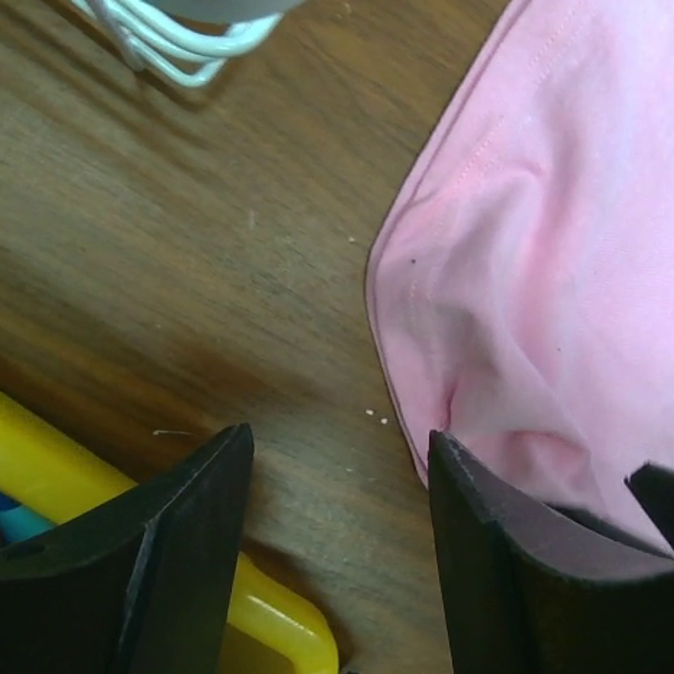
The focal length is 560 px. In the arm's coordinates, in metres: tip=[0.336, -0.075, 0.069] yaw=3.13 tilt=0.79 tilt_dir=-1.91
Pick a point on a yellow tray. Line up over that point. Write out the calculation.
Yellow tray: pixel (278, 641)
Going straight down, the gripper lands at: (294, 402)
Offset right in the image ≈ -0.017 m
Offset up in the image ≈ -0.050 m
Image right, in the arm's axes = (cos(yaw), sin(yaw)) = (cos(3.13), sin(3.13)) = (-1.000, 0.012)
Image up, in the arm's axes = (-sin(yaw), cos(yaw)) = (-0.012, -1.000)
Move = offset right × image right + offset up × image up = -0.017 × (-1.000, 0.012) + (-0.050) × (-0.012, -1.000) = (0.018, 0.050) m
New position = tip + move = (0.336, -0.075) + (0.018, 0.050) = (0.354, -0.025) m
Distance to move = √(0.018² + 0.050²) = 0.053 m
Already lined up (within 0.02 m)? 0.053 ≥ 0.02, so no
